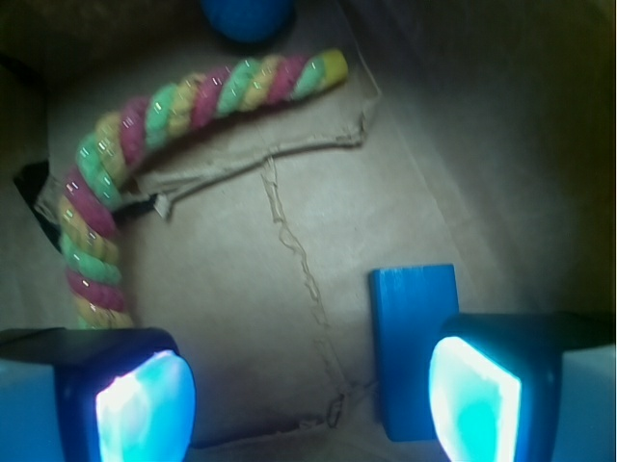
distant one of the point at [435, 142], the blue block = the point at [435, 142]
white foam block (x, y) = white foam block not found
